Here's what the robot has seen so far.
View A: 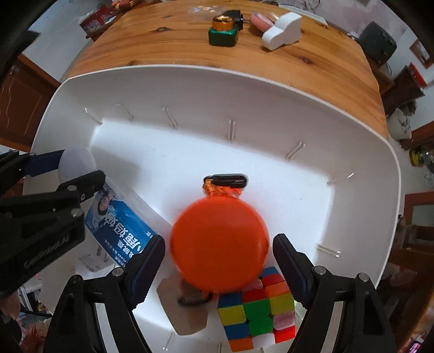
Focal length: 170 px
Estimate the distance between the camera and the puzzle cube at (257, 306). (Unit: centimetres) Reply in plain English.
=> That's 9.2 cm.
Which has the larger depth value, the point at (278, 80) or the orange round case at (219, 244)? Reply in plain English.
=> I'd go with the point at (278, 80).
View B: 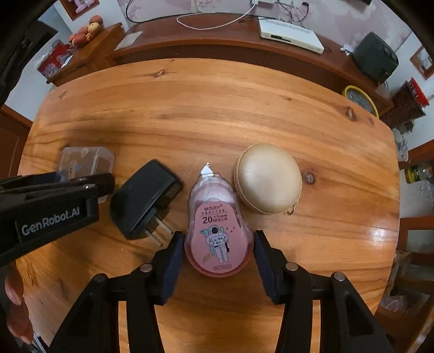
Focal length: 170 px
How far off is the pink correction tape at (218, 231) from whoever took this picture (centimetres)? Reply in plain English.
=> It's 10.1 cm away.
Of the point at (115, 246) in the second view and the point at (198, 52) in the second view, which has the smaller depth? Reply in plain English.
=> That's the point at (115, 246) in the second view.
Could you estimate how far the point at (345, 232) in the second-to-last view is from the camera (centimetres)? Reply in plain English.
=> 11.1 cm from the camera.
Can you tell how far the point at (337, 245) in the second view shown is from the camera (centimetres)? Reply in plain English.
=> About 12.1 cm from the camera.
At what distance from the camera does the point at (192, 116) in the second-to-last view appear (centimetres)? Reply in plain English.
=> That's 13.0 cm.
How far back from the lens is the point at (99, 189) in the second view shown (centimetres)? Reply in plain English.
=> 10.0 cm.
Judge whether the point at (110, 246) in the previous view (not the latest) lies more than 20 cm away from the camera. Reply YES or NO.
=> NO
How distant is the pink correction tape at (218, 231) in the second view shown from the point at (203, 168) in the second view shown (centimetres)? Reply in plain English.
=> I'd say 4.6 cm.
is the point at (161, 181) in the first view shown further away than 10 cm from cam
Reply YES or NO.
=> YES
